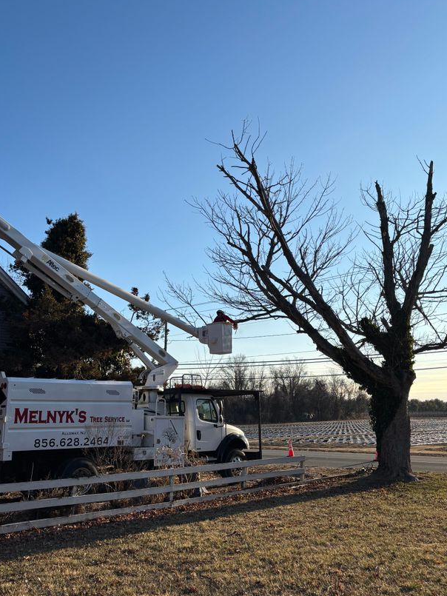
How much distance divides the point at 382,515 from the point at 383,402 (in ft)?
18.3

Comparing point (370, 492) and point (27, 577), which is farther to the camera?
point (370, 492)

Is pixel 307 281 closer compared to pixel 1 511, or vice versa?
pixel 1 511

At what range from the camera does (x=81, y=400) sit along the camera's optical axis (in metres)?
11.4

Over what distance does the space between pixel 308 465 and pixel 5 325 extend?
12.0m

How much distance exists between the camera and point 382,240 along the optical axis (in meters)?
15.7

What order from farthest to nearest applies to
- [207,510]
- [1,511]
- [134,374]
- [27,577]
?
[134,374]
[207,510]
[1,511]
[27,577]

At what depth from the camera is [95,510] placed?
34.2 feet

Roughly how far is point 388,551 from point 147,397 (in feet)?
24.3

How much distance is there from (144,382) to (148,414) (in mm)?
1795

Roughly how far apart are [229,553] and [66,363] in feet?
41.1

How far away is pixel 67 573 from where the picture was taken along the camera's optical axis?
6.53 meters

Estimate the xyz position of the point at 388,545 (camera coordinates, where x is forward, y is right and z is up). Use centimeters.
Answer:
(768, 223, -334)

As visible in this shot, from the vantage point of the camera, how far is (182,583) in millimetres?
6153

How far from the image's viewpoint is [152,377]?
14.1 meters

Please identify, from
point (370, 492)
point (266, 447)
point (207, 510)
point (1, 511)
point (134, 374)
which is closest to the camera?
point (1, 511)

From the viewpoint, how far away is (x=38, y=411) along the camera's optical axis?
1075cm

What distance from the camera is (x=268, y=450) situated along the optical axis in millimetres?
30163

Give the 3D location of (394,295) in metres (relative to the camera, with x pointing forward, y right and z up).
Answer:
(15.48, 4.70, 0.06)

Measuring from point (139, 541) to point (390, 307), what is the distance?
1003cm

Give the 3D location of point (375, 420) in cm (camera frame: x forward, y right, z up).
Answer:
(1547, 416, -334)

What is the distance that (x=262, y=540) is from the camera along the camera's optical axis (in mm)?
8009

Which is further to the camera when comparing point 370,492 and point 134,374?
point 134,374
